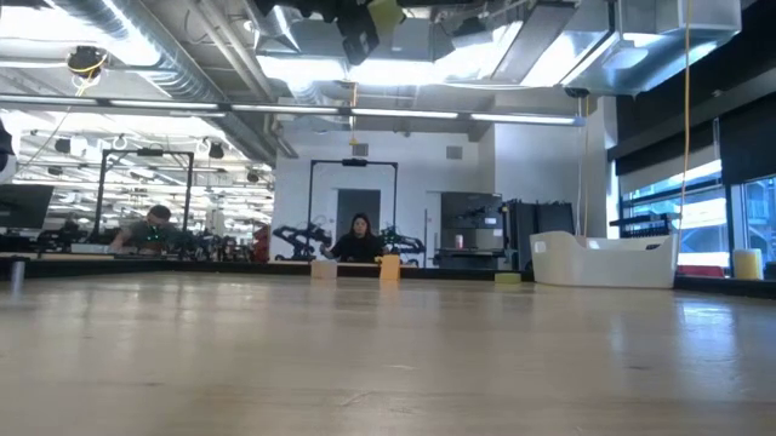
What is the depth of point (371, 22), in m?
0.475
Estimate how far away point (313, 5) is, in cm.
49.2
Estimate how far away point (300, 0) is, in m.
0.497
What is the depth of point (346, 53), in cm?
53.2
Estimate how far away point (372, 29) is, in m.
0.548
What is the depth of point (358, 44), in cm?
54.3
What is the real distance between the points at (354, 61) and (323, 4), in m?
0.080
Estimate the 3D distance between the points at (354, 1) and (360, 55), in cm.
7.0
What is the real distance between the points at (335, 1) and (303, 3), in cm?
4.5
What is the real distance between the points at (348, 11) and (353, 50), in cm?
4.6
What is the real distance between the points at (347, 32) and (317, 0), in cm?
5.1
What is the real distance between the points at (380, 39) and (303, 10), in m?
0.110
